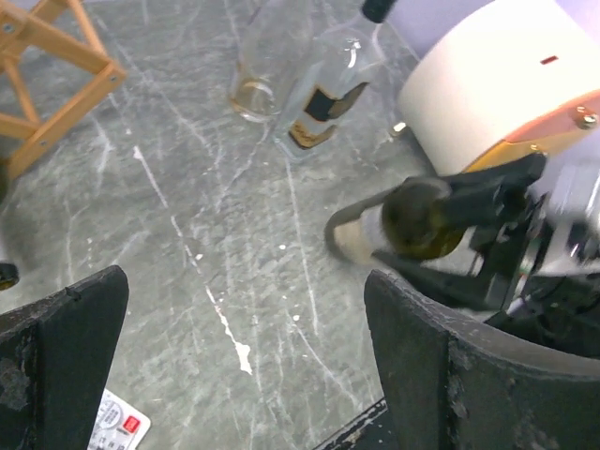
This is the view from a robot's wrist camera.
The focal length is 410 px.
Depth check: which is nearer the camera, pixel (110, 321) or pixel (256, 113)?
pixel (110, 321)
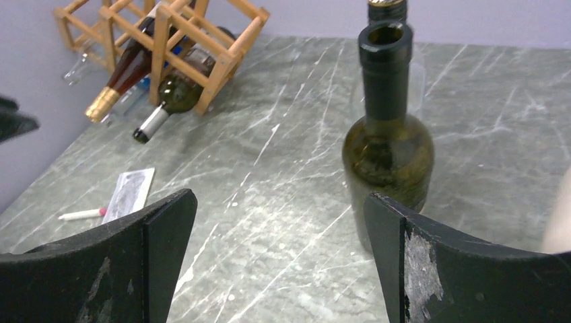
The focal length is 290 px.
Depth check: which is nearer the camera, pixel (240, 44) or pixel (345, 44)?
pixel (240, 44)
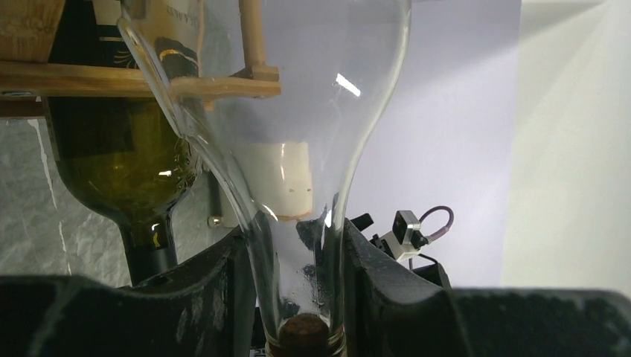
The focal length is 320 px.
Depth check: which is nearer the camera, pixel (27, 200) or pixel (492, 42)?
pixel (27, 200)
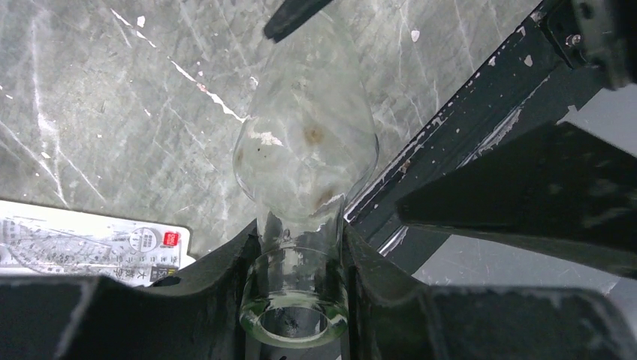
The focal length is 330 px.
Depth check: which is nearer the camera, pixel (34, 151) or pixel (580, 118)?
pixel (34, 151)
